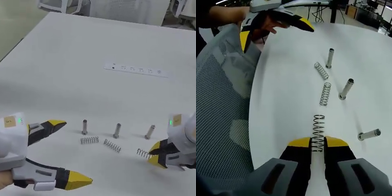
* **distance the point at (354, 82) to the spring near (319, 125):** 5.6 in
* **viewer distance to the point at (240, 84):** 9.5 in
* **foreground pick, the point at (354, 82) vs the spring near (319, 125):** the spring near (319, 125)
